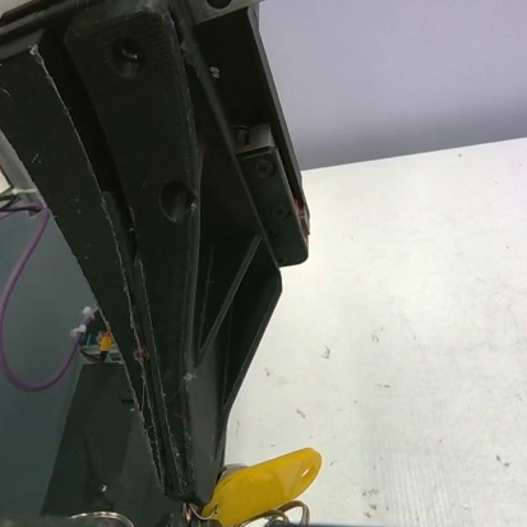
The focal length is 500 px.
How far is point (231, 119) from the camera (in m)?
0.144
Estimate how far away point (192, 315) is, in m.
0.124
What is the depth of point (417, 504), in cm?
36.5
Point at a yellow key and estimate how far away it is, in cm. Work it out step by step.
Location: (249, 491)
Edge pixels: (254, 466), (271, 509)
Size in the image = √((271 - 254)² + (509 - 466)²) = 46 px
True size ≈ 1.4 cm
Distance from the camera = focal length × true size / size in the image = 500 × 1.4 / 46 = 15.2 cm
